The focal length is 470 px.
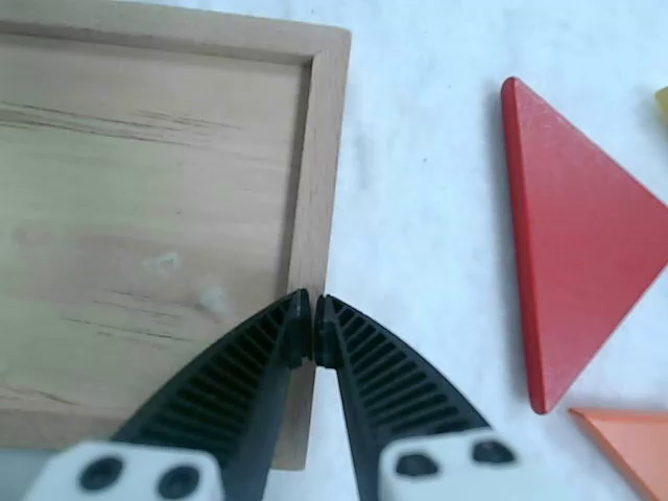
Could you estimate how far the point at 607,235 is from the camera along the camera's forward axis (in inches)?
5.24

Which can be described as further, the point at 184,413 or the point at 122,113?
the point at 122,113

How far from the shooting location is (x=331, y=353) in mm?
110

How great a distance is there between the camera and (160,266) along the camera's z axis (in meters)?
0.131

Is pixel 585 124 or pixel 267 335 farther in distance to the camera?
pixel 585 124

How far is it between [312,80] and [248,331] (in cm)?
7.3

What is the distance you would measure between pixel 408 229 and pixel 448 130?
3.1cm

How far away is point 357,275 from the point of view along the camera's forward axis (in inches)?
5.26

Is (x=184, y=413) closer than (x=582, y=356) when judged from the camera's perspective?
Yes

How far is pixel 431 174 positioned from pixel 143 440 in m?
0.098

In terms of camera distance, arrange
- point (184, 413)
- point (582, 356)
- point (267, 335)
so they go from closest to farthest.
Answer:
point (184, 413) < point (267, 335) < point (582, 356)

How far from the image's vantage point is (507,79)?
0.137 metres

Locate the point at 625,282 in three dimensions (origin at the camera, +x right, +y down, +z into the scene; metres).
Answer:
(0.078, 0.009, 0.132)

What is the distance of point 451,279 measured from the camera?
0.439 ft

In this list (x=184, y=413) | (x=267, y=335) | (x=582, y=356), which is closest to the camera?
(x=184, y=413)

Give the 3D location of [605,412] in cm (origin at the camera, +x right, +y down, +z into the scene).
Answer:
(7.1, 4.5, 13.0)

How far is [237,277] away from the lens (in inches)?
5.16

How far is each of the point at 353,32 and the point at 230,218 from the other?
6.5 centimetres

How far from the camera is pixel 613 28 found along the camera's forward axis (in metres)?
0.141

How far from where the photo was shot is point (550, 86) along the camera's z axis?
0.139 meters

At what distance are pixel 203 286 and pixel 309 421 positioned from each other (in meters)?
0.047

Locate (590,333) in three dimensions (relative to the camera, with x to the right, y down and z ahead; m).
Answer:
(0.067, 0.023, 0.131)

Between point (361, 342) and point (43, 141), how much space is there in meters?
0.105
